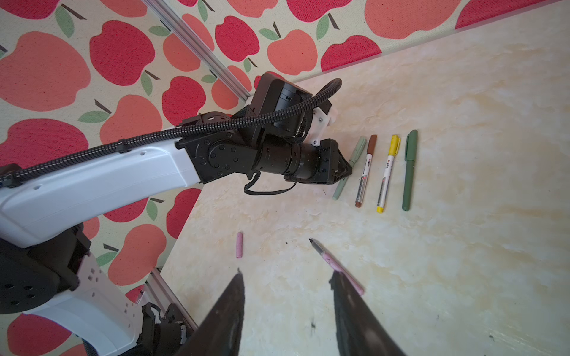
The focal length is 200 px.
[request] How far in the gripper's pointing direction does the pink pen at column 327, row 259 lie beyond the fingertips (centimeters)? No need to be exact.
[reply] 18 centimeters
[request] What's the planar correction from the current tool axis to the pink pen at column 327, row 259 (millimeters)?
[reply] 72 millimeters right, 196 millimeters down
